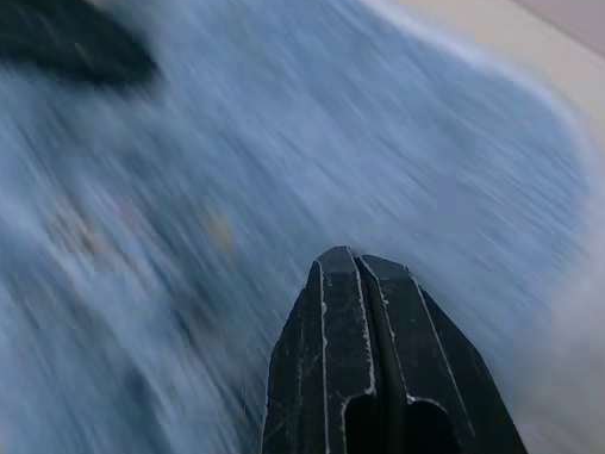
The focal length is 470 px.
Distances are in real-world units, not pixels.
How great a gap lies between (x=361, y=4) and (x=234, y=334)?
0.323 ft

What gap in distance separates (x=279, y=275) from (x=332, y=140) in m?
0.037

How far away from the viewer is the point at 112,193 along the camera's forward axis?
105 millimetres

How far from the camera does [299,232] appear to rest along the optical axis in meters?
0.103

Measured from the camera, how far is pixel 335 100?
0.118 metres

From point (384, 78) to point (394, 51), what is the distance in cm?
1.0

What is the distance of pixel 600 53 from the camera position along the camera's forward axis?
181 millimetres

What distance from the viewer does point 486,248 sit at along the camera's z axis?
9.7cm

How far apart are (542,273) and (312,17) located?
88 mm

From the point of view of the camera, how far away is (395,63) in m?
0.122

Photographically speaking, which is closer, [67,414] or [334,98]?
[67,414]

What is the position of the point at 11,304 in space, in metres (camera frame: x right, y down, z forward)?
(-0.055, 0.015, 0.091)

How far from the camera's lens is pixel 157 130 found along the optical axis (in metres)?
0.115

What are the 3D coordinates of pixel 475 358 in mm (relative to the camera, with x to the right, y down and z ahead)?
(24, 18, 66)

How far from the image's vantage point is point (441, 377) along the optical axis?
0.203ft

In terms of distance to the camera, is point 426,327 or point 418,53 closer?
point 426,327

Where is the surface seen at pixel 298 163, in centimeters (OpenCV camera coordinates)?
(-0.1, -1.5, 11.1)

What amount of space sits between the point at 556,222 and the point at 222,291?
0.072 meters

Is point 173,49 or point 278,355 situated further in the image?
point 173,49

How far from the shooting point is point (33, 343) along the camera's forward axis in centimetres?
8.7

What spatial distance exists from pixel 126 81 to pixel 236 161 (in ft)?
0.119
